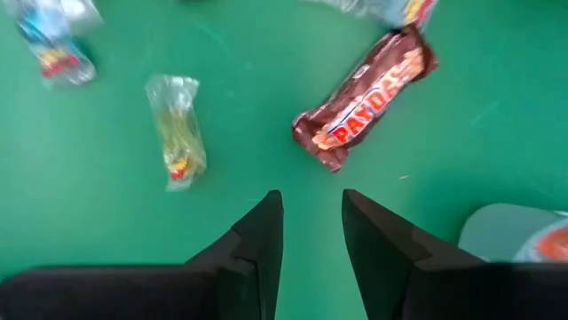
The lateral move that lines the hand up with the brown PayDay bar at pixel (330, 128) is 1.8 centimeters right.
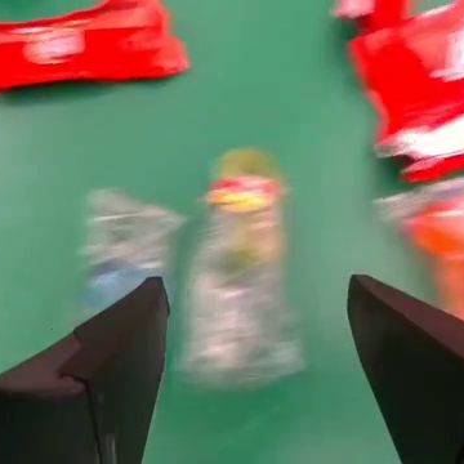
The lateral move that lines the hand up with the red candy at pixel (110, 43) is 5.3 centimeters left.
